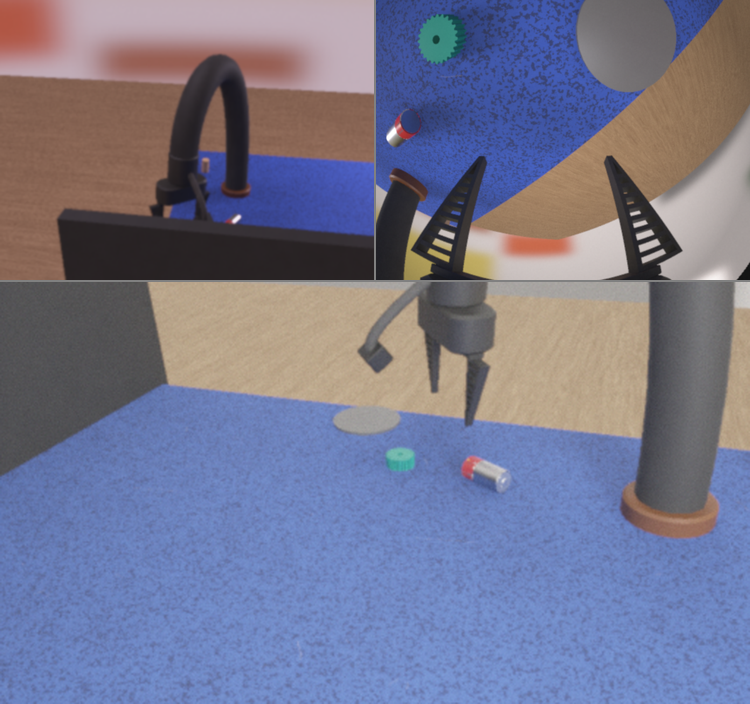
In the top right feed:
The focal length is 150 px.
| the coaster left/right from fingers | right: 0.06 m |
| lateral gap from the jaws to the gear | left: 0.06 m |
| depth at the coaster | 0.08 m |
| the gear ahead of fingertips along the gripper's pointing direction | 0.01 m |
